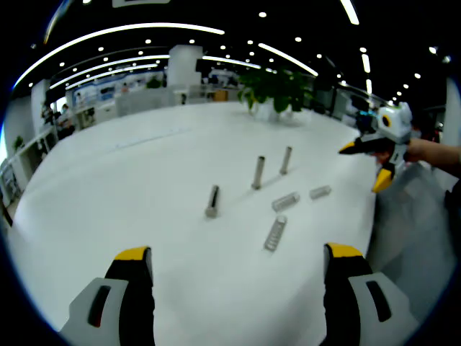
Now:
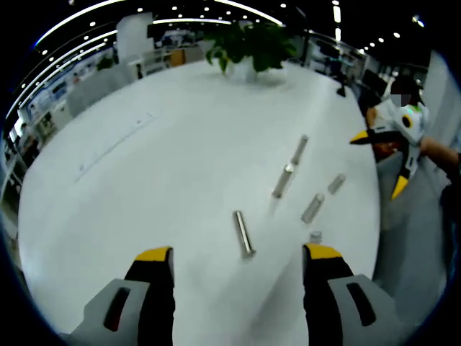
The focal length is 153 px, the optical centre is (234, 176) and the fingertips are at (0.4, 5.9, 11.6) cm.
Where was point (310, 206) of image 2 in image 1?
[283, 198]
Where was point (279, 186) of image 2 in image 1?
[256, 175]
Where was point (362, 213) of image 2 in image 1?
[345, 222]
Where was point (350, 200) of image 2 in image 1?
[332, 208]
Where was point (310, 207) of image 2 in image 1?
[282, 198]
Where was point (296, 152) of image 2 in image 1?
[283, 162]
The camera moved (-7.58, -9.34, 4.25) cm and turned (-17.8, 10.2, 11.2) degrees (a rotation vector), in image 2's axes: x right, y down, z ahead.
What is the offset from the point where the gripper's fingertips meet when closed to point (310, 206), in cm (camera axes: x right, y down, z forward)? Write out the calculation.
Same point in image 1: (283, 198)
Lens distortion: small
With the camera's turn undone = (283, 198) rotated by (17.8, -10.2, -11.2) degrees = (253, 143)
Parallax in y = 143 − 206 = -63 px
Pixels from centre = 143 − 176 = -33 px
Depth = (focal length × move down − pixels from centre × move ahead) / parallax = (153 × (-9.34) − (-33) × 4.25) / (-63) = (-1429.02 − (-140.25)) / (-63) = -1288.77 / (-63) = 20.5 cm
Right of the camera ≈ 11.3 cm
Down from the camera ≈ 4.5 cm
Offset = (right, down, depth) − fingertips = (11.3, 4.5, 20.5) − (0.4, 5.9, 11.6) = (10.9, -1.4, 8.9) cm
Would the fingertips close on that exact spot? no
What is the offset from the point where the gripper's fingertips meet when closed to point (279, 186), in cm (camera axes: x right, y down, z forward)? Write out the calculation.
Same point in image 1: (256, 175)
Lens distortion: small
With the camera's turn undone = (256, 175) rotated by (17.8, -10.2, -11.2) degrees = (224, 124)
Parallax in y = 124 − 186 = -62 px
Pixels from centre = 124 − 176 = -52 px
Depth = (focal length × move down − pixels from centre × move ahead) / parallax = (153 × (-9.34) − (-52) × 4.25) / (-62) = (-1429.02 − (-221)) / (-62) = -1208.02 / (-62) = 19.5 cm
Right of the camera ≈ 5.9 cm
Down from the camera ≈ 1.3 cm
Offset = (right, down, depth) − fingertips = (5.9, 1.3, 19.5) − (0.4, 5.9, 11.6) = (5.5, -4.6, 7.9) cm
Would the fingertips close on that exact spot? no
